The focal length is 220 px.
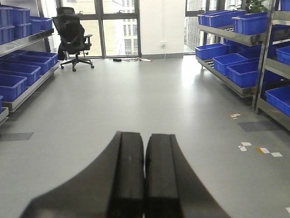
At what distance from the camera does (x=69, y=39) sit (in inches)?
157.57

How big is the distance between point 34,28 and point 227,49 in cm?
284.8

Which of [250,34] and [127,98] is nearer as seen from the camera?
[250,34]

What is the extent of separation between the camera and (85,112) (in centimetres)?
241.9

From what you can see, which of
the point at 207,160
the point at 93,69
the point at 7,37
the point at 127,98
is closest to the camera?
the point at 207,160

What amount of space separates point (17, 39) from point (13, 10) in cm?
28.8

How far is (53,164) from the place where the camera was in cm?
160.4

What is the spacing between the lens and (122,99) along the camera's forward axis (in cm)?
272.0

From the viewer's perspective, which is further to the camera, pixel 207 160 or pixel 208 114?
pixel 208 114

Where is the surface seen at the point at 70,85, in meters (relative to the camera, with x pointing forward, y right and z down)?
(3.308, -1.024, -0.198)

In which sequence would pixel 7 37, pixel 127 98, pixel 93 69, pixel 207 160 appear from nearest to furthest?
pixel 207 160
pixel 7 37
pixel 127 98
pixel 93 69

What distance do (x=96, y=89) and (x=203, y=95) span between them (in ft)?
4.692

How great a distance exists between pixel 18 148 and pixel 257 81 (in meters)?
2.244

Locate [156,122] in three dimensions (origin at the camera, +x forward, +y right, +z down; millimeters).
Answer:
(2168, 159, 221)

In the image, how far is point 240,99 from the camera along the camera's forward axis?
2598 mm

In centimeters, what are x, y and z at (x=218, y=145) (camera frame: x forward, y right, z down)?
(178.0, 61.4, 36.2)

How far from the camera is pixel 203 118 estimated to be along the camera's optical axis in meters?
2.201

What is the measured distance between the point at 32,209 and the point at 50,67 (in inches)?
142.35

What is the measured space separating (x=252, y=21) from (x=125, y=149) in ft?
7.819

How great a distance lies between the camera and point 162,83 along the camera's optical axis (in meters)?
3.267

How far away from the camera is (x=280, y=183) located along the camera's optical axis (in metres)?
1.383

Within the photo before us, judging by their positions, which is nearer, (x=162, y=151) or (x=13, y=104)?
(x=162, y=151)

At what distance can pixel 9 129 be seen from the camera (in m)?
2.098
